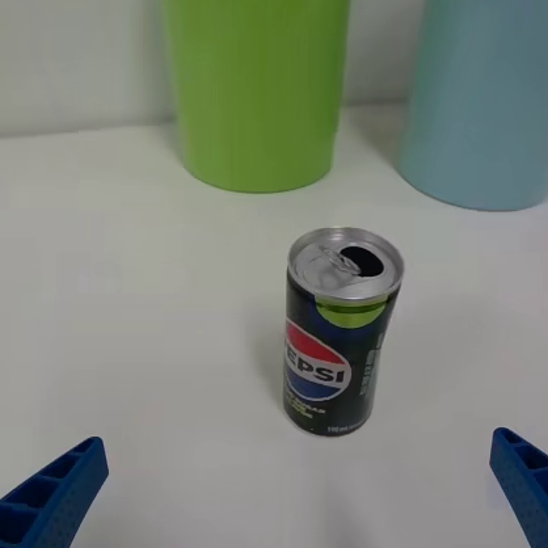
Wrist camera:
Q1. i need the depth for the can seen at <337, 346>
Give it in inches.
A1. About 9.0 in from the camera.

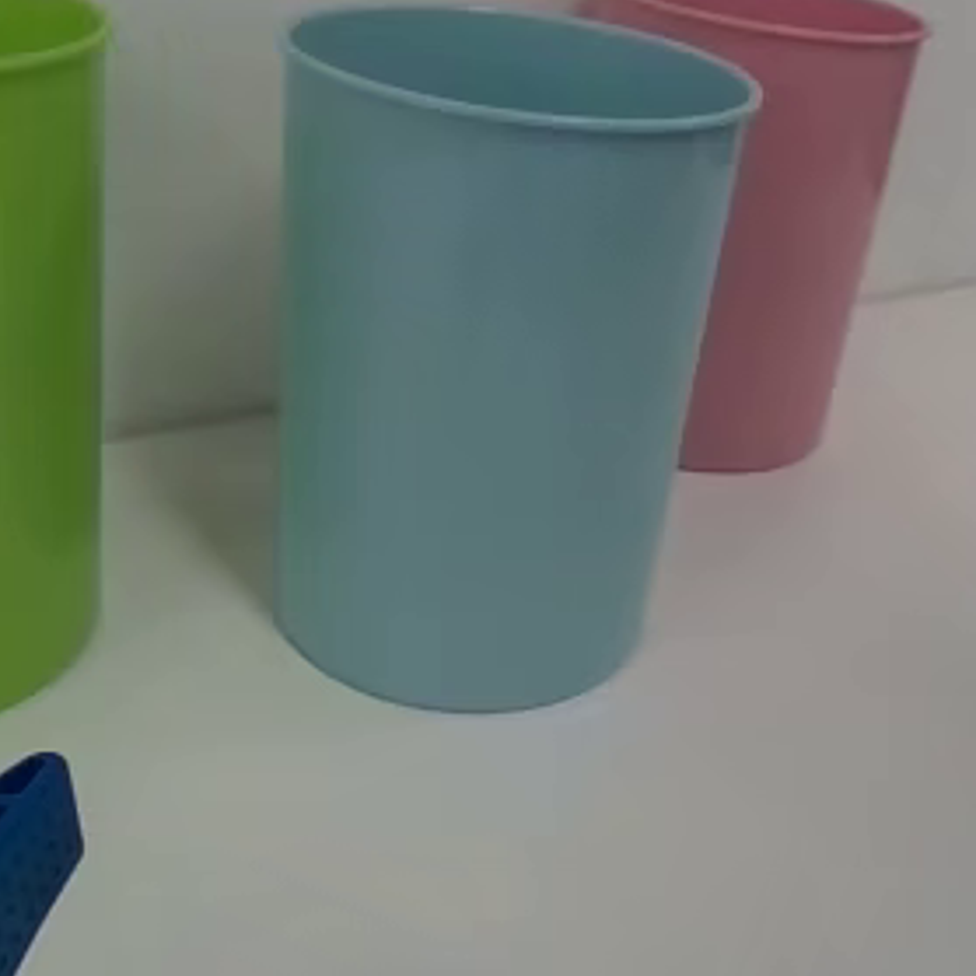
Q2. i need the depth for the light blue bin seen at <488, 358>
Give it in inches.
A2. About 17.3 in from the camera.

